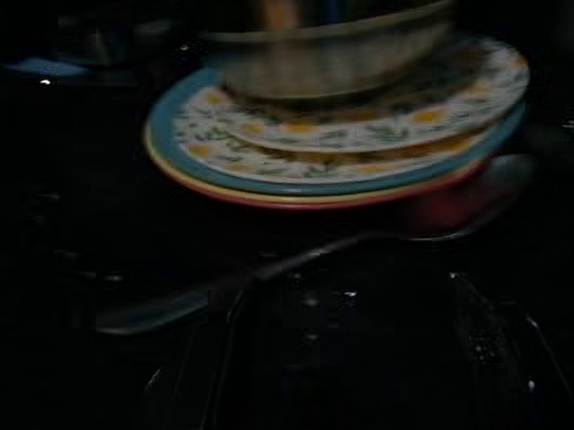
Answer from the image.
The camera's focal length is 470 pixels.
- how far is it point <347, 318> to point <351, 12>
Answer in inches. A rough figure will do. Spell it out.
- six inches
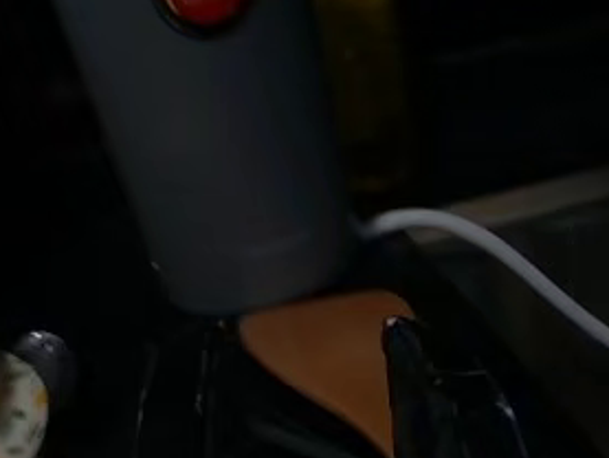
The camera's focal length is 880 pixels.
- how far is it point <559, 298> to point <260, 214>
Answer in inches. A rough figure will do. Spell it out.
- eight inches
